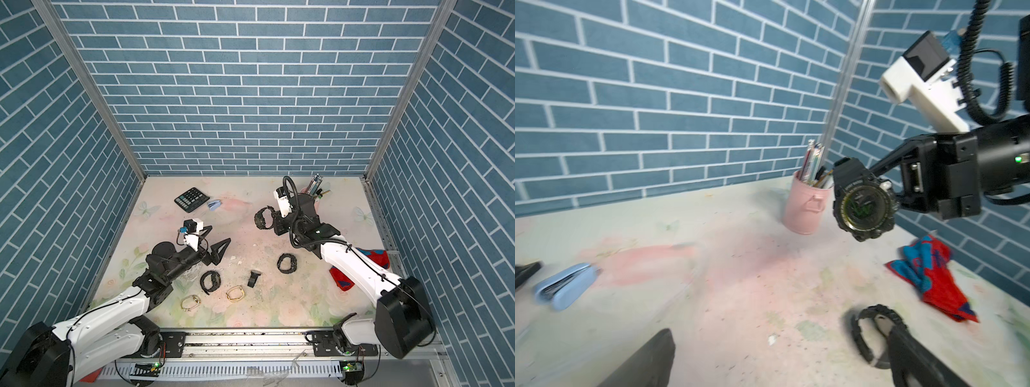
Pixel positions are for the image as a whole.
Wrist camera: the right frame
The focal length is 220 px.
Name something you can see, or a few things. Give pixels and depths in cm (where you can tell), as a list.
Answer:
- pink cup (803, 207): 46.7 cm
- round dial (862, 208)

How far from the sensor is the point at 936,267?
0.442m

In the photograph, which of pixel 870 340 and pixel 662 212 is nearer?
pixel 870 340

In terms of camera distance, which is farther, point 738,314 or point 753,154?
point 753,154

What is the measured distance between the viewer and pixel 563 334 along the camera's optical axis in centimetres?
24.6

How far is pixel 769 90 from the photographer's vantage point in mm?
623

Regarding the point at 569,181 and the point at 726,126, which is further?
the point at 726,126

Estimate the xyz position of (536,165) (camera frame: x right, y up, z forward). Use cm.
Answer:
(-40.3, 4.4, 38.9)

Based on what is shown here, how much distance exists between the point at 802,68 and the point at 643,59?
0.423 m

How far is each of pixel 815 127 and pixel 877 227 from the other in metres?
0.694

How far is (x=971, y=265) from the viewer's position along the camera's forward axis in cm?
56.9

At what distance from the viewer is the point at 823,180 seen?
48.7 cm

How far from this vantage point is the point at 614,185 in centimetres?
47.9

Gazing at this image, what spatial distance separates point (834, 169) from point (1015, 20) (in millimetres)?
604

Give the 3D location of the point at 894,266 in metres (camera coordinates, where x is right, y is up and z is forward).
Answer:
(0.272, -0.152, 0.462)

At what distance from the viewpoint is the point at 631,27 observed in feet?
1.287

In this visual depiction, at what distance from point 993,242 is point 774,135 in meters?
0.662

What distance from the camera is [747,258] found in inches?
15.60
